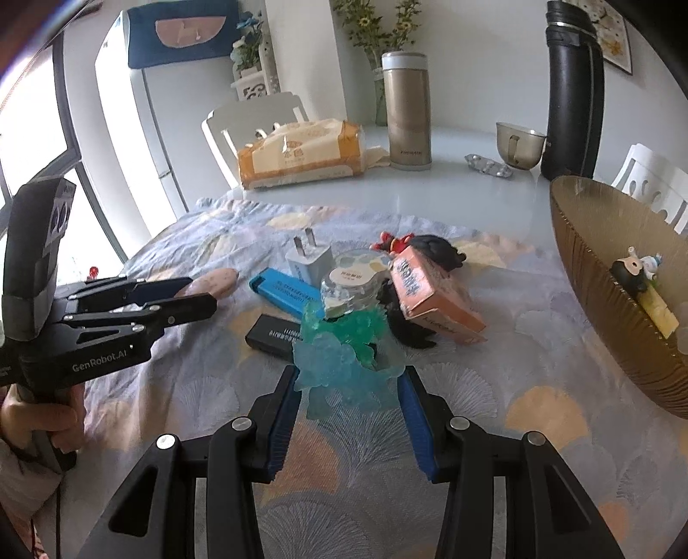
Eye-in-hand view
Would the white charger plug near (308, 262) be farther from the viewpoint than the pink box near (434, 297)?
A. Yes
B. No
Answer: A. Yes
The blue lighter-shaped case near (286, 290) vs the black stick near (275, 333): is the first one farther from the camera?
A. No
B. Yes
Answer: B. Yes
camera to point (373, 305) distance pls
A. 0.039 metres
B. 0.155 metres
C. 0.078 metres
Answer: B. 0.155 metres
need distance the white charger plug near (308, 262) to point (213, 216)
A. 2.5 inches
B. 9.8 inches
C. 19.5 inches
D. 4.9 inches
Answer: B. 9.8 inches
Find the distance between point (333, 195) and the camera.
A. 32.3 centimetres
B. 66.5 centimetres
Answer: A. 32.3 centimetres
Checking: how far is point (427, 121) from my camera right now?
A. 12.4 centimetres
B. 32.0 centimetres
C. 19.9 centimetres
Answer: B. 32.0 centimetres
